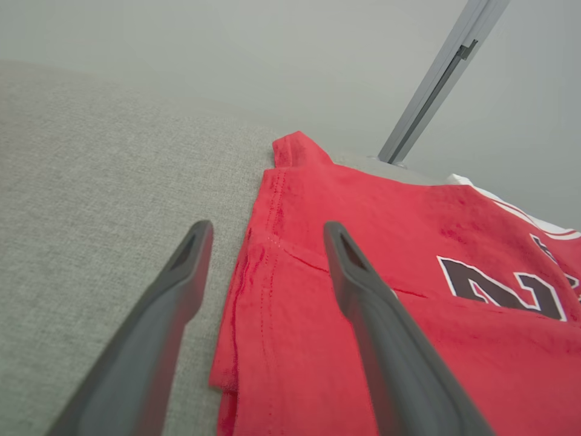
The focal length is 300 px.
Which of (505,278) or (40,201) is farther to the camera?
(505,278)

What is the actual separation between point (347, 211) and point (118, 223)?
0.507 ft

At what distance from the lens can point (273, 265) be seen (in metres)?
0.162

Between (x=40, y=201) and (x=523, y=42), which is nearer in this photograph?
(x=40, y=201)

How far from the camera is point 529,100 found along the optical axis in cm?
56.3

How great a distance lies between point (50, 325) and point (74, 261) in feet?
0.106

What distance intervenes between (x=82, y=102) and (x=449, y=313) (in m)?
0.325

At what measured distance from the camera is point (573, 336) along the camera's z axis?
17.4cm

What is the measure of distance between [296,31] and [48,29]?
19.24 inches

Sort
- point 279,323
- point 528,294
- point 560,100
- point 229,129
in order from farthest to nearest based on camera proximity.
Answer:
point 560,100 > point 229,129 > point 528,294 > point 279,323

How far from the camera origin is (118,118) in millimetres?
243

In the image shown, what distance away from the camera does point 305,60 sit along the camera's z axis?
1.760ft

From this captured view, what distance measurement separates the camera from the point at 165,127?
25.4 cm

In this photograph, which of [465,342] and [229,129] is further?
[229,129]

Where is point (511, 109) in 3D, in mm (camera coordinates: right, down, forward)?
(431, -211, 577)

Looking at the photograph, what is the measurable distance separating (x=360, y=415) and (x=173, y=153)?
0.206 meters

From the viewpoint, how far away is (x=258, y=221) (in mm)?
187

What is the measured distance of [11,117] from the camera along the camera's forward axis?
0.202 metres

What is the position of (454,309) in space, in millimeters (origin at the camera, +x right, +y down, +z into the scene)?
(95, 53, 175)

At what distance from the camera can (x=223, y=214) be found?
0.191 m

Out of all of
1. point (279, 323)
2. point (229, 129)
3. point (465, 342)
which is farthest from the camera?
point (229, 129)

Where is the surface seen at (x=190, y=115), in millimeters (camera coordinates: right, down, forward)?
(-99, -101, 286)
